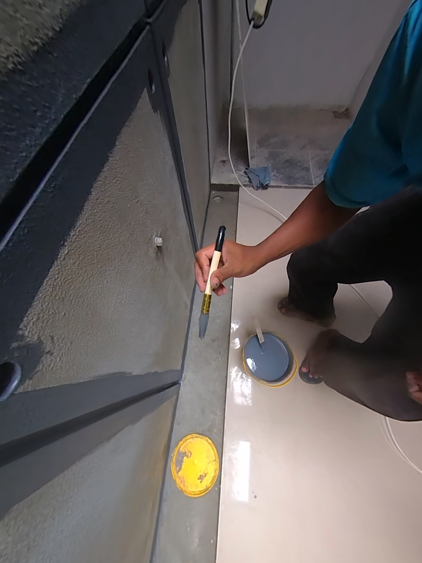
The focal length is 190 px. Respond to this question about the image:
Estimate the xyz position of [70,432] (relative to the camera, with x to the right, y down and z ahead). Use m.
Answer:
(-0.173, 0.186, 0.231)

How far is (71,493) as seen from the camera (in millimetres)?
243

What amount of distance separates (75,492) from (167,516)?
744mm

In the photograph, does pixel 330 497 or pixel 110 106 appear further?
pixel 330 497

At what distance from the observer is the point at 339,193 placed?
30.1 centimetres

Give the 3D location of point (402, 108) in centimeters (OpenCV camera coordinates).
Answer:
(18.4, -16.6, 18.0)

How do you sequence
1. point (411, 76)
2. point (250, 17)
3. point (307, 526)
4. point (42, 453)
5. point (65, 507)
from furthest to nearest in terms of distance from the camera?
1. point (250, 17)
2. point (307, 526)
3. point (65, 507)
4. point (42, 453)
5. point (411, 76)

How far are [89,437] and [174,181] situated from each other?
0.536 meters

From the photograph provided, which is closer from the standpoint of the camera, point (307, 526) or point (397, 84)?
point (397, 84)

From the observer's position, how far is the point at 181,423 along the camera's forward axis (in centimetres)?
81.3

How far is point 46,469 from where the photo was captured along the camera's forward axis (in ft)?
0.666

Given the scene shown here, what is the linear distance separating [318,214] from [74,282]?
40.8 centimetres

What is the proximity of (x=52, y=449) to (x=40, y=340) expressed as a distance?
0.130 m

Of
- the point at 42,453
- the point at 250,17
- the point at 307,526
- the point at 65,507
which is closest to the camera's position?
the point at 42,453

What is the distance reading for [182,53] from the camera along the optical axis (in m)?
0.568

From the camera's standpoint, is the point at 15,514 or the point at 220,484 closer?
the point at 15,514

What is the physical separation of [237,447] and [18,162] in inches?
38.54

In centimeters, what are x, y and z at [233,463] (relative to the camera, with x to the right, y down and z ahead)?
(8.7, 69.6, 72.0)

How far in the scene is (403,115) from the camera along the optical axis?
0.182 metres

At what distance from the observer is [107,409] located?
31.1 centimetres

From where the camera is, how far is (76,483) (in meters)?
0.249

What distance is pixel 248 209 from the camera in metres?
1.278

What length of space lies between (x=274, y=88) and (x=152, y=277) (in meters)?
1.549
